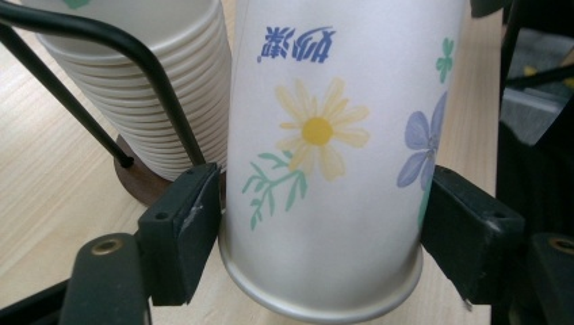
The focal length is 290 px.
Operator: Check whether point (179, 37) lies at a greater depth than point (81, 312).
Robot: Yes.
Operator: Between point (26, 15) and point (142, 104), how much farther out is the latter?
Robot: ~4.0 centimeters.
Operator: Say the depth of point (349, 157).
Robot: ~6.1 centimeters.
